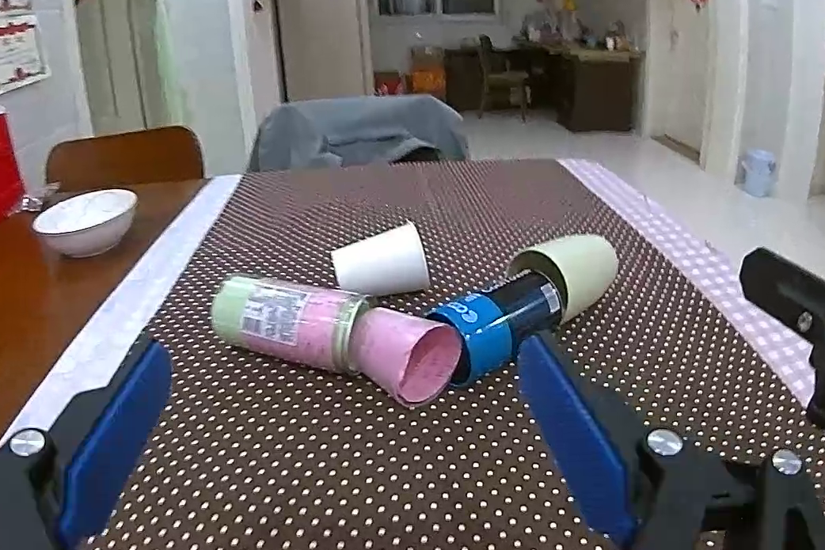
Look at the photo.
is the grey cover near [359, 140] down or up from the pale green cup near [591, 270] in the photo? one word answer
Return JSON.
Answer: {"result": "up"}
For the pale green cup near [591, 270], the stationary target, which direction must the green-and-pink cup near [331, 335] be moved horizontally in the image? Return JSON.
Answer: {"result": "right"}
The pale green cup near [591, 270] stays where it is. Does the white paper cup near [382, 259] need to be moved left or right to reach it? Return JSON.
Answer: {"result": "right"}
To end up at the grey cover near [359, 140], does the white paper cup near [382, 259] have to move farther from the camera or closer to it? Return JSON.
Answer: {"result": "farther"}
Which way, closer to the camera or farther from it, must the pale green cup near [591, 270] be carried to arrive at the grey cover near [359, 140]? Return JSON.
Answer: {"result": "farther"}
Does the white paper cup near [382, 259] measure narrower than 2.5 cm? Return JSON.
Answer: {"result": false}
When the grey cover near [359, 140] is moved to the pale green cup near [591, 270], does it go right or left in the photo? Return JSON.
Answer: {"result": "right"}
Say whether the grey cover near [359, 140] appears up or down from the white paper cup near [382, 259] in the image. Return JSON.
Answer: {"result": "up"}
